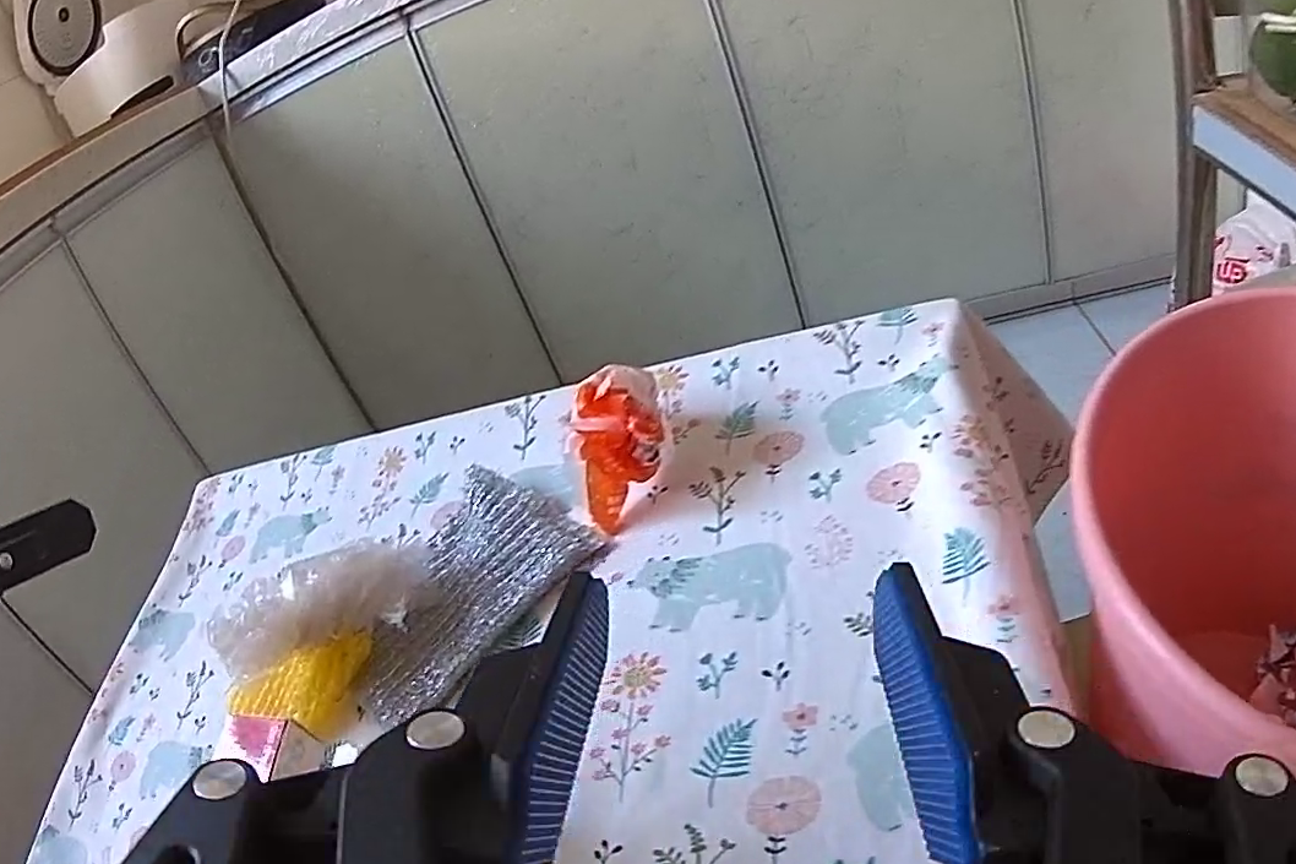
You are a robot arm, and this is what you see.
So in this shot, is the yellow sponge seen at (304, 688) right or left of the pink bucket seen at (1290, 455)?
Answer: Left.
Which direction on screen, down or up, brings the yellow sponge to the orange-white wrapper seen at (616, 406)?
Answer: Up.
Which direction in the image, down or up, should the yellow sponge be moved toward the pink bucket seen at (1290, 455)?
Answer: Up.
Which side is the yellow sponge on compared to the orange-white wrapper in the image, right or left?
Answer: Left.
With the gripper fingers opening to 0.09 metres, is the orange-white wrapper narrow enough to fit between them? Answer yes or no.
Answer: Yes.
